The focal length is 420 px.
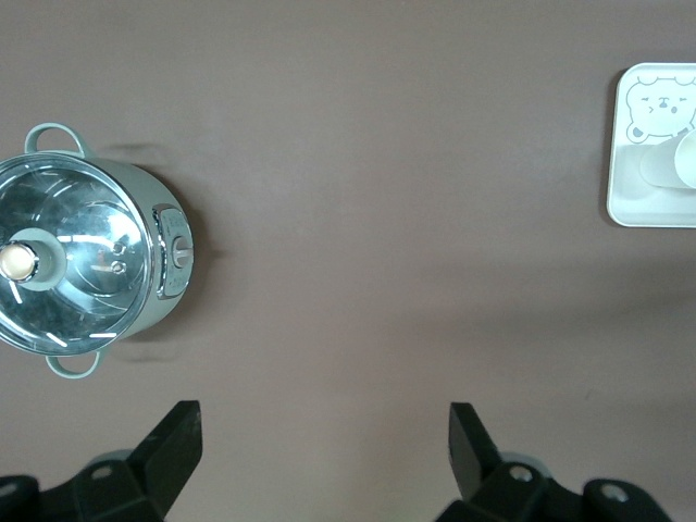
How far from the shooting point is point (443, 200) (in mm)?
602

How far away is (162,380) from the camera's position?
2.118ft

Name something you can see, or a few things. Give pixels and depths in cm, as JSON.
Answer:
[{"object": "grey-green pot", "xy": [87, 266], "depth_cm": 56.4}]

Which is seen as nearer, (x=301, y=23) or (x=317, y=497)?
(x=301, y=23)

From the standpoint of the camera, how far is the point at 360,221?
1.996 ft

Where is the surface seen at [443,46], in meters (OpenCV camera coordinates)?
(0.126, -0.303, 0.577)

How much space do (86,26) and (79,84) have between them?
7.9 centimetres

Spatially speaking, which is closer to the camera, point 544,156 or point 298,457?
point 544,156

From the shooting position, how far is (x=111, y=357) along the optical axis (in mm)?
643

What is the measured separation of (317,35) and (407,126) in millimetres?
177

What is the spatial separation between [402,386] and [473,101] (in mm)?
424

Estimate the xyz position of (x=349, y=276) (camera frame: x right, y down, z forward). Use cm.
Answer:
(-0.3, 1.6, 61.8)

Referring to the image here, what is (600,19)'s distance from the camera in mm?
568

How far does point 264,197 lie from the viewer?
60.8 cm

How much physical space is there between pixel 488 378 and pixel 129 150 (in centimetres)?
62.5

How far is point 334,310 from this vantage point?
24.61 inches

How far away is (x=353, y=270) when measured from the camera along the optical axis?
0.617m
